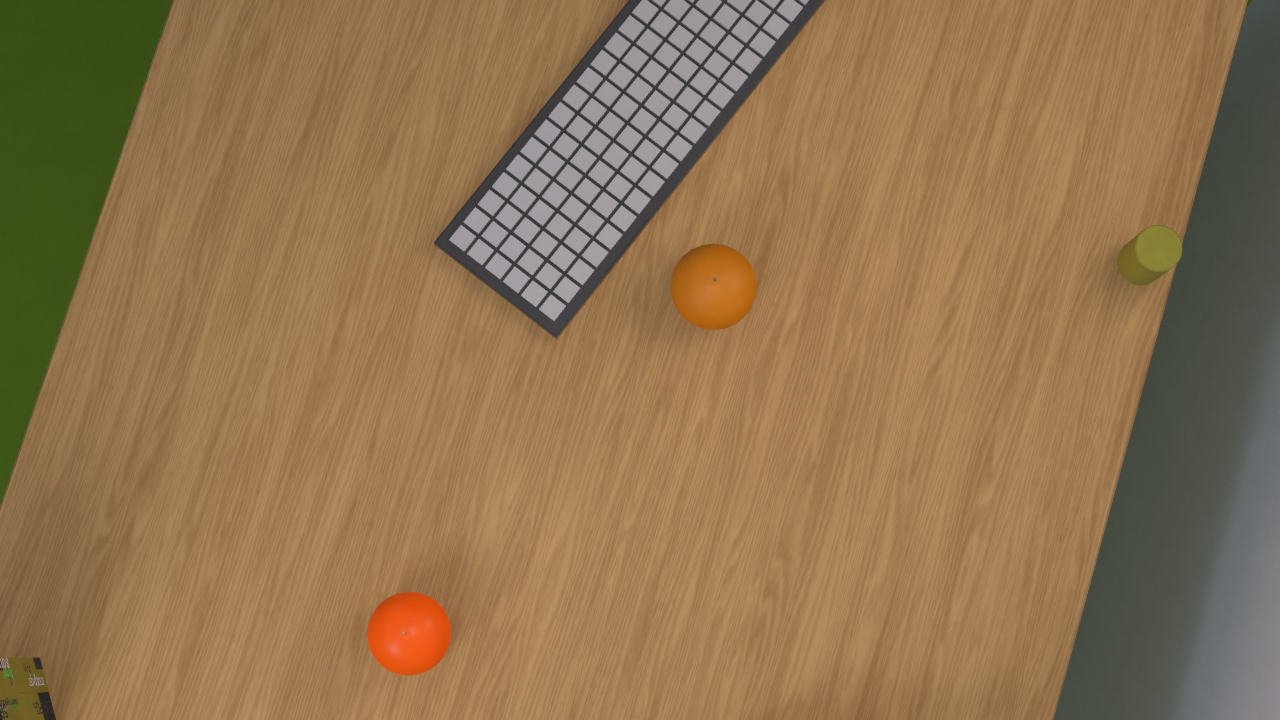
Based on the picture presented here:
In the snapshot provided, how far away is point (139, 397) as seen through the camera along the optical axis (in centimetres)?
176.1

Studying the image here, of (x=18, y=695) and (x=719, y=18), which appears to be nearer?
(x=18, y=695)

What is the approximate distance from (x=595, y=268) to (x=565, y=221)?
0.046m

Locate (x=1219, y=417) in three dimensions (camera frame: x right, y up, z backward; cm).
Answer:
(53.9, -5.3, -197.5)

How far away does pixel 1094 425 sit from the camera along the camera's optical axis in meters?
1.758

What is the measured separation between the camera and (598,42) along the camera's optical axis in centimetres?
178.8

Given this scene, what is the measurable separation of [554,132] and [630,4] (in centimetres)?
12.8

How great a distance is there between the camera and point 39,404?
5.777 ft

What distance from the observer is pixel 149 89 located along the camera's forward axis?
1.797m

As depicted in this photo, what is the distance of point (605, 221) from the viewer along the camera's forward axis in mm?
1767

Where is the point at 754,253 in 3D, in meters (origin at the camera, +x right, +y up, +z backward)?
(0.096, 0.089, -1.778)

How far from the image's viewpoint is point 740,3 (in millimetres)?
1790

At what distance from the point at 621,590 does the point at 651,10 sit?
1.596 feet

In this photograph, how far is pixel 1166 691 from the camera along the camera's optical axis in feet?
6.138

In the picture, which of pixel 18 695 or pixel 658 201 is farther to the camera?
pixel 658 201

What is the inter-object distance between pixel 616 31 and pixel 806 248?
243mm

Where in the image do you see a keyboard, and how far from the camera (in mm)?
(615, 147), 1773 mm
